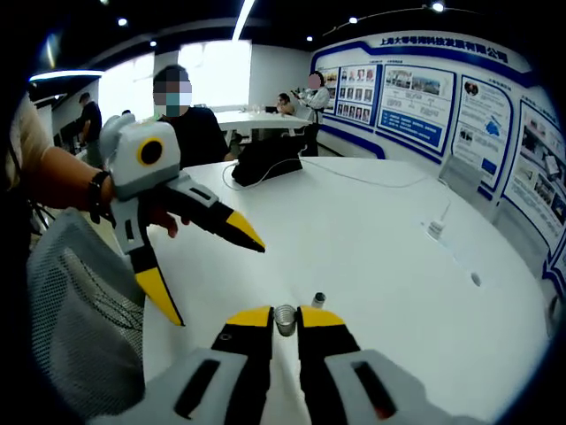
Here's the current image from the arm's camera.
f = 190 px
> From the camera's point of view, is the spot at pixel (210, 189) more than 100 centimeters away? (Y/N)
N
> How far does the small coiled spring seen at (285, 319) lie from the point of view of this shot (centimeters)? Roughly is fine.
about 11 centimeters
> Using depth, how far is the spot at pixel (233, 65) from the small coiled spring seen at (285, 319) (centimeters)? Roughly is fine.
about 458 centimeters
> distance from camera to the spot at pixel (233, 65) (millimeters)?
about 2943 millimeters
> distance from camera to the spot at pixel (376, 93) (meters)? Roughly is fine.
about 2.09 meters
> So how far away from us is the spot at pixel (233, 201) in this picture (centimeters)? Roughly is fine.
about 41 centimeters
